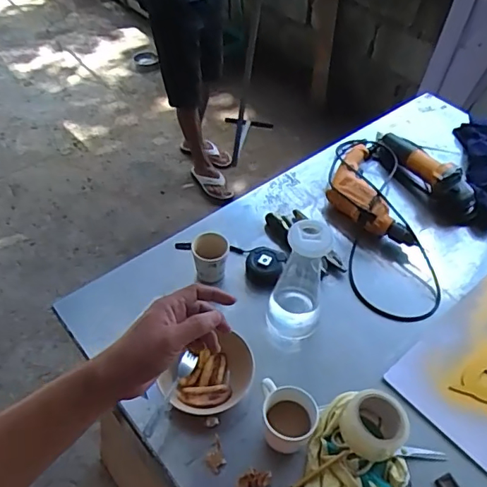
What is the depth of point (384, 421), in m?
0.79
